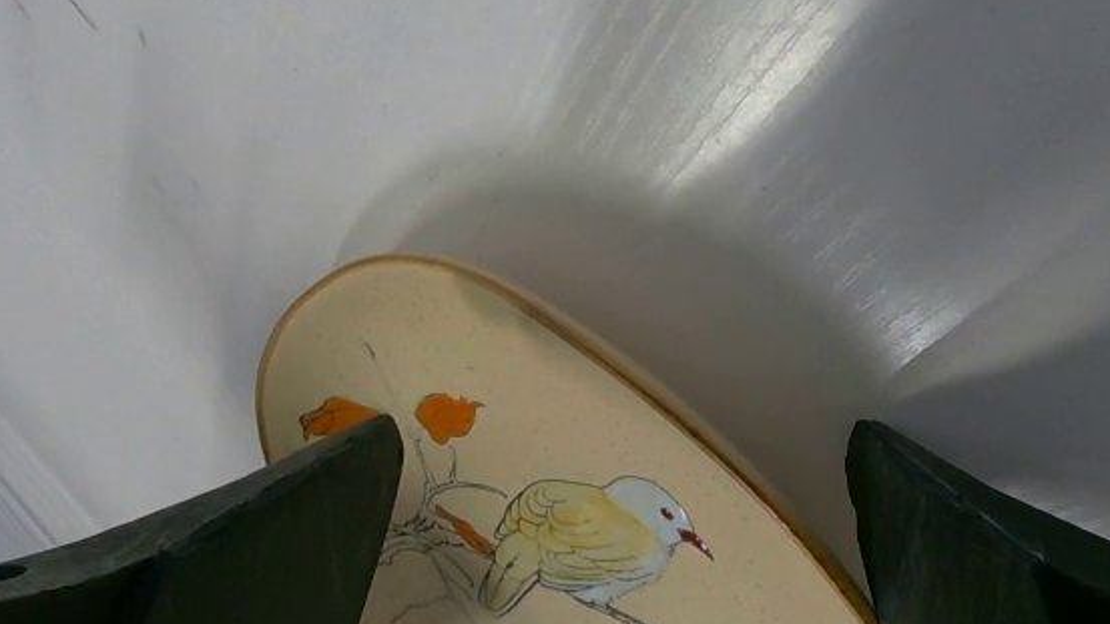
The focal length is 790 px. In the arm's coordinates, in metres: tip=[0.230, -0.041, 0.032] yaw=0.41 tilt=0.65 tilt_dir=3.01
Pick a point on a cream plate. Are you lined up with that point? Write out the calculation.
Cream plate: pixel (597, 610)
Going straight down, the gripper lands at: (641, 417)
Error right in the image: about -0.015 m
Error up in the image: about -0.071 m
Image right, in the arm's axes = (cos(yaw), sin(yaw)) = (cos(0.41), sin(0.41)) = (0.917, 0.399)
Image up, in the arm's axes = (-sin(yaw), cos(yaw)) = (-0.399, 0.917)
Move = error right * image right + error up * image up = -0.015 * (0.917, 0.399) + (-0.071) * (-0.399, 0.917) = (0.015, -0.071) m
Target = tip + move = (0.230, -0.041) + (0.015, -0.071) = (0.245, -0.112) m
Distance to move = sqrt(0.015^2 + (-0.071)^2) = 0.073 m
Lined up (within 0.02 m)? 0.073 >= 0.02, so no
